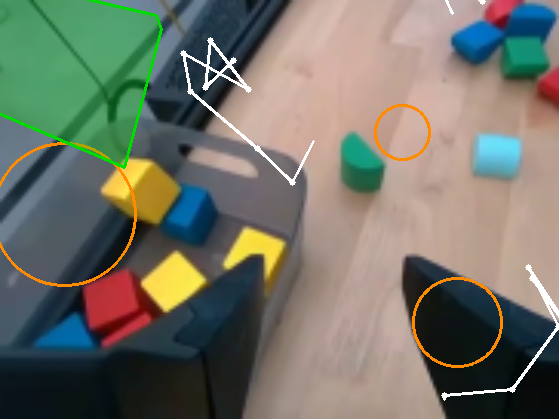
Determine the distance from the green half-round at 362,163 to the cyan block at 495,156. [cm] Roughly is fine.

10 cm.

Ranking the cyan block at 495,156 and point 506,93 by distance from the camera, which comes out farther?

Point 506,93.

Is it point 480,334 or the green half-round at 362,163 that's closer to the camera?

Point 480,334.

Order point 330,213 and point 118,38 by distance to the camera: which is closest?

Point 330,213.

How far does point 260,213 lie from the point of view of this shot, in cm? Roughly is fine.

27 cm.

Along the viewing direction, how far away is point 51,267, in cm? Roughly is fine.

24 cm.

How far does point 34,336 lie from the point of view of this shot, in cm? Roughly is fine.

24 cm.

